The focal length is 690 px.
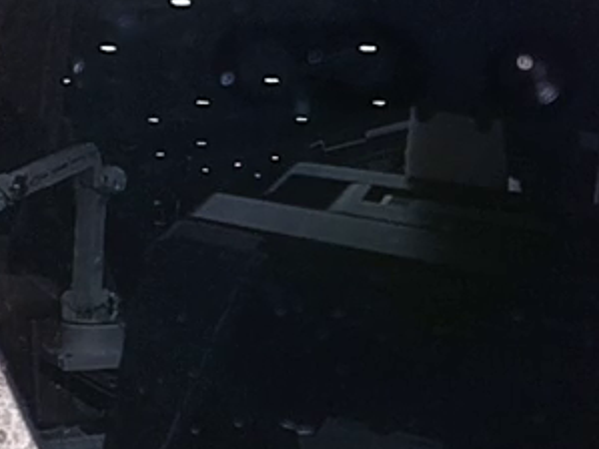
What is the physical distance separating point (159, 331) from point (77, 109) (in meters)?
0.018

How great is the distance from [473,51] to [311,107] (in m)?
0.011

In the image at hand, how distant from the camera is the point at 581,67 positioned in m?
0.037

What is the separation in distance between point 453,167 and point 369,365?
1.7 centimetres

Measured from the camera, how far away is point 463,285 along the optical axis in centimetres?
4.6

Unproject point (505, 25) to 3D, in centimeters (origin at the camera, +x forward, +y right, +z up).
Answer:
(3.7, 1.2, 1.2)

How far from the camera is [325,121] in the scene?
0.140 feet

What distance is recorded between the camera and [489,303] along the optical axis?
0.046 meters

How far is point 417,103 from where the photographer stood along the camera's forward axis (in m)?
0.041

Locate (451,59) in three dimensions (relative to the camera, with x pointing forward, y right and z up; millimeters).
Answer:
(39, 9, 10)

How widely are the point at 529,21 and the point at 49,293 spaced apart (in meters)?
0.041

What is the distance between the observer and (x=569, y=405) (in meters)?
0.048

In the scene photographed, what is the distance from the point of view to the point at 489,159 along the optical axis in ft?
0.135

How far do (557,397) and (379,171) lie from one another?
0.072 ft

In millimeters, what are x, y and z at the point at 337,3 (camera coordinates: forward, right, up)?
(39, 2, 13)

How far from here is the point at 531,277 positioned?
0.044 metres

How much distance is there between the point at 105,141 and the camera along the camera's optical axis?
46 mm
